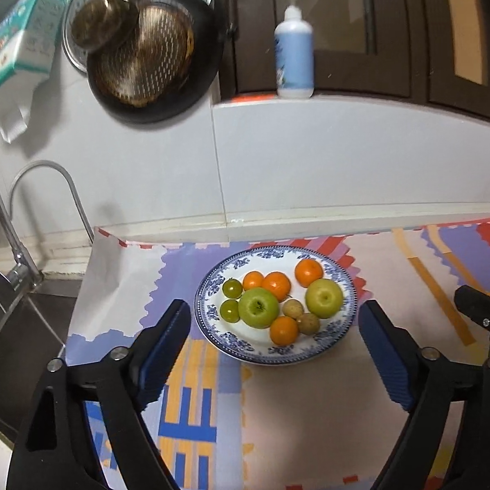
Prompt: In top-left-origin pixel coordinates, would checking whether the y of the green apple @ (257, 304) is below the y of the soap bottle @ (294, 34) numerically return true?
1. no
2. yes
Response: 1.

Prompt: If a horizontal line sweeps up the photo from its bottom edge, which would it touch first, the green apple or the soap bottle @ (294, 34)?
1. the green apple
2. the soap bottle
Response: 1.

